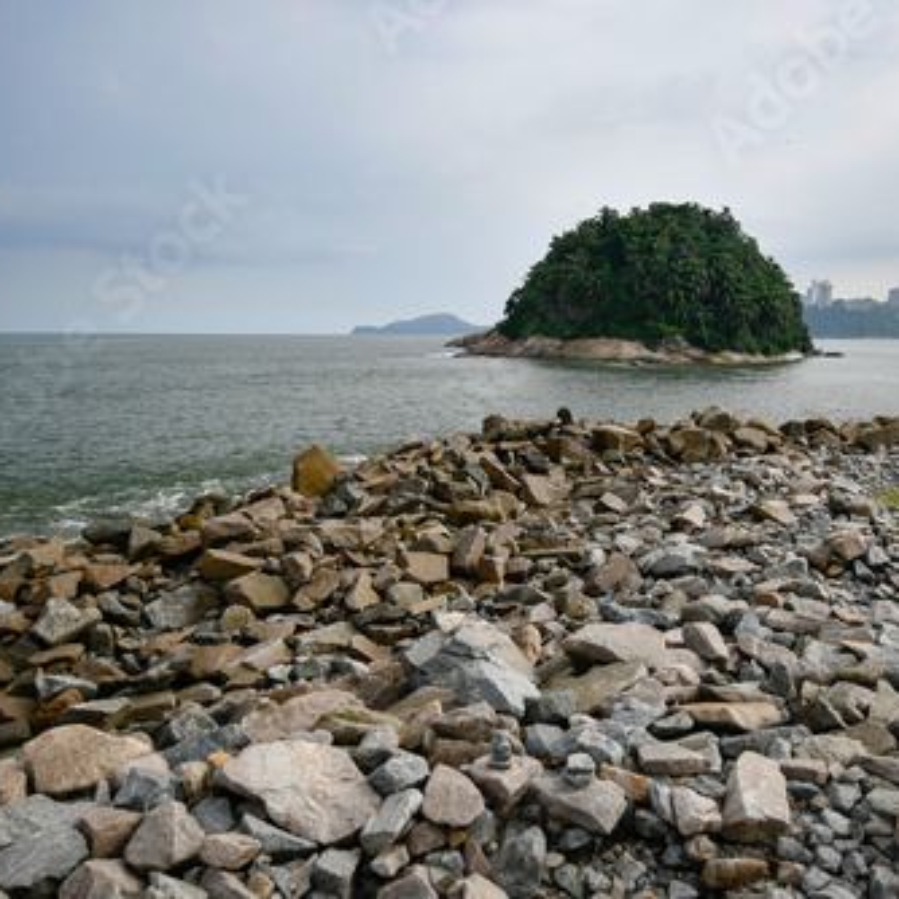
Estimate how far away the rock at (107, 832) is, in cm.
363.5
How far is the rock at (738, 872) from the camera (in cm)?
348.0
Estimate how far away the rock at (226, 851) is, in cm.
344.1
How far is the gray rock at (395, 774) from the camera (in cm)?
394.1
